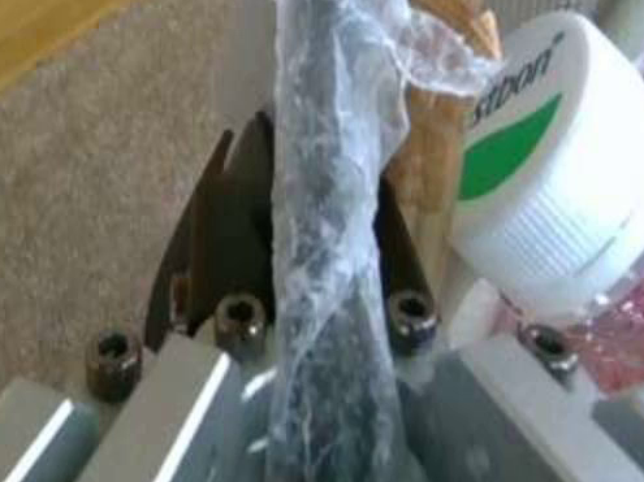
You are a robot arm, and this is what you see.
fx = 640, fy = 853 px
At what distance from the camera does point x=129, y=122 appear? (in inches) 15.9
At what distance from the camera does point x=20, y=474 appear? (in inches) 2.9
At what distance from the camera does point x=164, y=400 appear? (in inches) 3.2
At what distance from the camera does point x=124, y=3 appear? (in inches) 16.9
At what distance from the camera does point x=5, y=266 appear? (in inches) 13.4
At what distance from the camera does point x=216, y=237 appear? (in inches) 4.5
